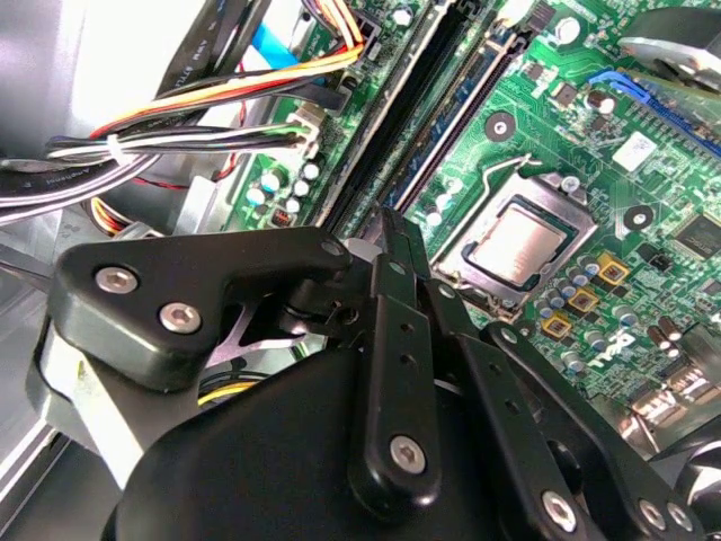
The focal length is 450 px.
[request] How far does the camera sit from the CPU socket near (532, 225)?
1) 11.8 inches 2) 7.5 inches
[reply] 2
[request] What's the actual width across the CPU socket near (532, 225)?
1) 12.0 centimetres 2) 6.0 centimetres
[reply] 2
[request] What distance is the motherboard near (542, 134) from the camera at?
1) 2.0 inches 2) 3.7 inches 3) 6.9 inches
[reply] 3
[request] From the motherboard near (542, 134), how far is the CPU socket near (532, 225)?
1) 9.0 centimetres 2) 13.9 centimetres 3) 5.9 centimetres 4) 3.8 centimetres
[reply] 4
